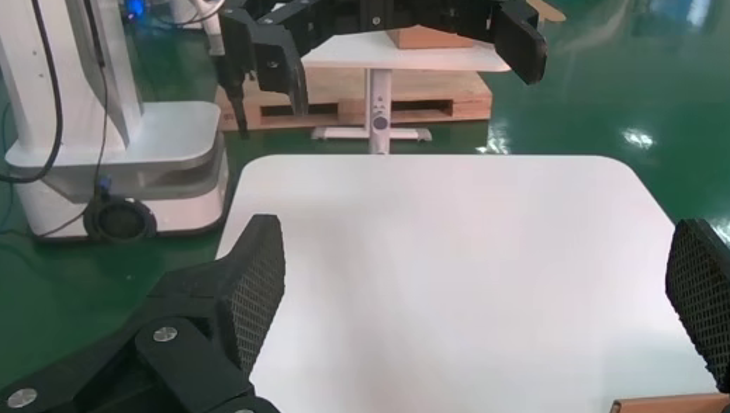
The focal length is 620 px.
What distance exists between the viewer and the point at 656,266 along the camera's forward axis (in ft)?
2.17

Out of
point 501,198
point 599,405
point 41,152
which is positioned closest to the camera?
point 599,405

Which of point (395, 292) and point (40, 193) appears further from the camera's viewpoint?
point (40, 193)

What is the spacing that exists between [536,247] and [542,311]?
10.6 cm

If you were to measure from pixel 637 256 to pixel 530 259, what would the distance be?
4.91 inches

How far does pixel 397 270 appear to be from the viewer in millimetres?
697

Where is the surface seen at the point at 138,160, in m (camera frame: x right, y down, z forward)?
(-0.592, -0.122, 1.712)

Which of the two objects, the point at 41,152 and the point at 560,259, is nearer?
the point at 560,259

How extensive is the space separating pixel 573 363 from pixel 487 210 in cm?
26.5

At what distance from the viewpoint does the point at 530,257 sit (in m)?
0.69

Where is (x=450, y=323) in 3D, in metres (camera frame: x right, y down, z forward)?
(0.089, 0.120, 0.622)

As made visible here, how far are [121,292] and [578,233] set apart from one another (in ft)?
3.96

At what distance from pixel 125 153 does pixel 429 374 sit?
1404mm

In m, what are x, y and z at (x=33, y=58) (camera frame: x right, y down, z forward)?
(-0.685, -0.310, 1.365)

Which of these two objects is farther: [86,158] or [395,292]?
[86,158]

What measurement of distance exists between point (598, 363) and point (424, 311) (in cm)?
18.2

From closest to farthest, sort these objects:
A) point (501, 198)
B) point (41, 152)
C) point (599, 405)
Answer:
point (599, 405)
point (501, 198)
point (41, 152)

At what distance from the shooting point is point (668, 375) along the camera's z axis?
1.764 feet

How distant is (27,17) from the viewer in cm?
131.0

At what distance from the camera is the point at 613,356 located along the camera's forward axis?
56.6cm

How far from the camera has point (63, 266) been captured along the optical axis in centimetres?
167.4

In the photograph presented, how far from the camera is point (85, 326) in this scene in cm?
147.5

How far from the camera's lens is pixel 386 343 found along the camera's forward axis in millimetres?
608
